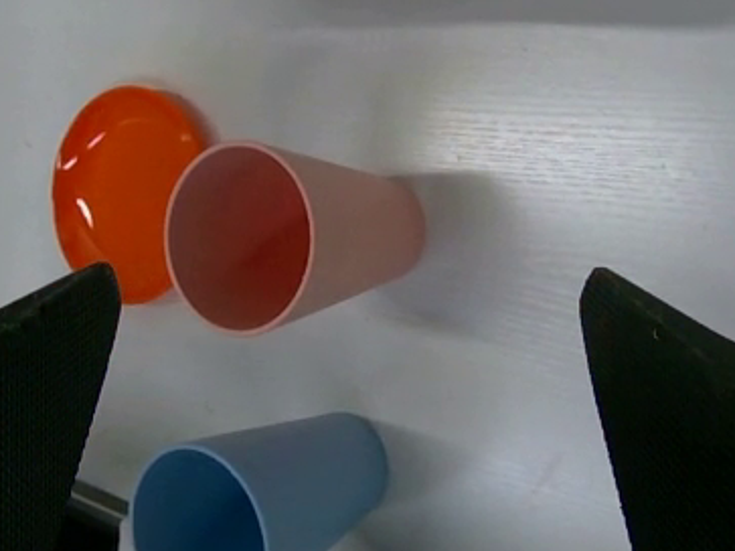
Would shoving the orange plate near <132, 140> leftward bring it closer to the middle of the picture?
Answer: no
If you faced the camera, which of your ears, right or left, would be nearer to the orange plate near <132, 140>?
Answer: right
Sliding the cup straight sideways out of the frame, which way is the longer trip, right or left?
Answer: right
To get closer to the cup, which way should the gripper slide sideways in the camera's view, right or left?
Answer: left
